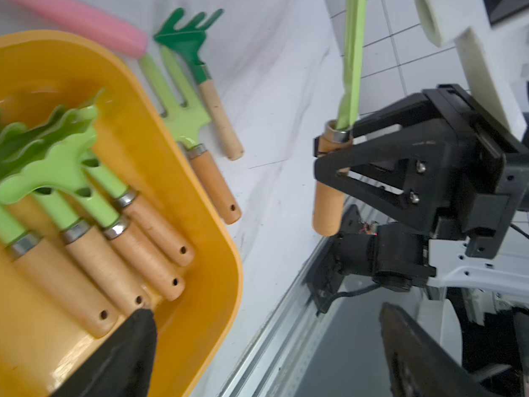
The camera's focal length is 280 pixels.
[request] How much should the claw move across and up or down to aim at the pink handle? Round it. Spell it out.
[reply] Left fourteen centimetres; up eight centimetres.
[request] Would the gripper still be short of the pink handle after advancing 40 centimetres in the direction it points? Write 1 for yes and 0 for no.
[reply] 0
